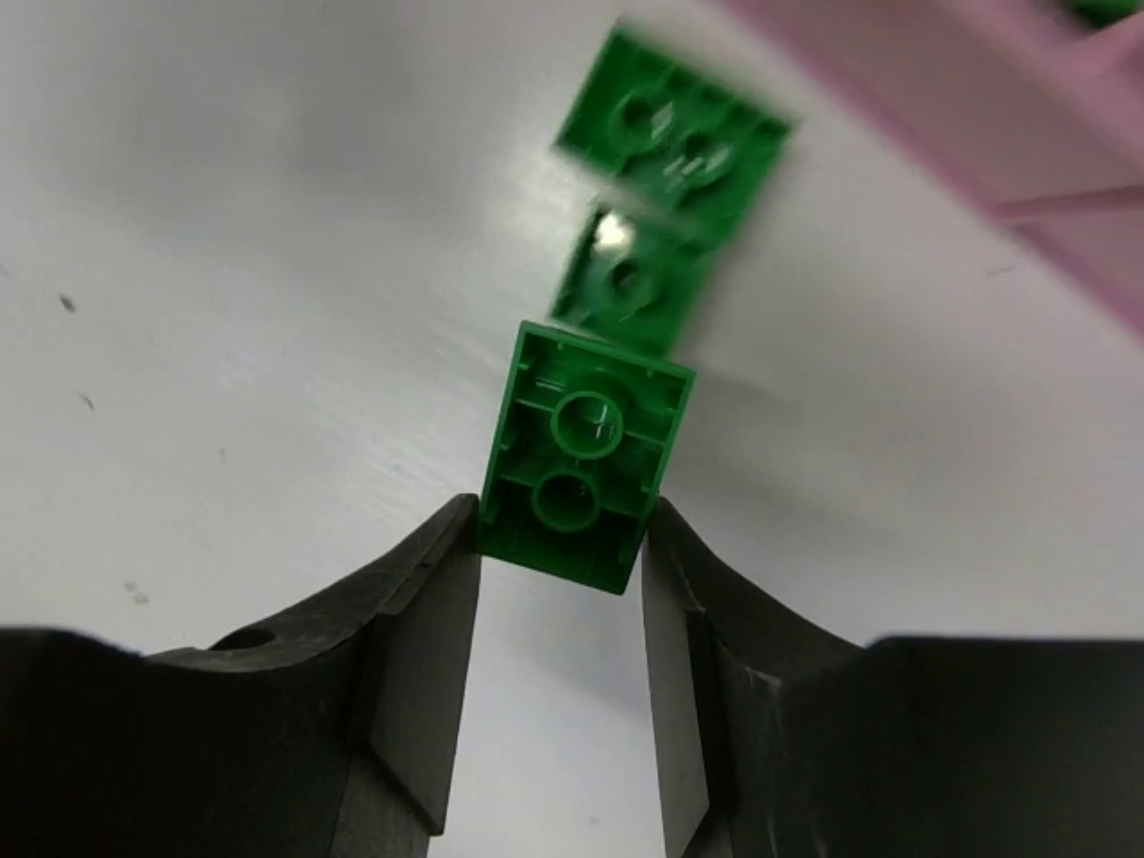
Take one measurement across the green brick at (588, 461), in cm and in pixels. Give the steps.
Actual size ≈ 3.3 cm
Endpoints: (498, 434), (658, 483)
Apparent size = √((658 − 498)² + (483 − 434)²) = 167 px
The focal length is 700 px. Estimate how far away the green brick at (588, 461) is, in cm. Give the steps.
Depth = focal length × actual size ÷ apparent size = 700 × 3.3 ÷ 167 = 13.8 cm
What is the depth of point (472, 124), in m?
0.183
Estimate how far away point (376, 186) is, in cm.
18.9
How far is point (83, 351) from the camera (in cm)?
20.7
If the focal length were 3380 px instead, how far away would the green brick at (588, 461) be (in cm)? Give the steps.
Depth = focal length × actual size ÷ apparent size = 3380 × 3.3 ÷ 167 = 66.8 cm
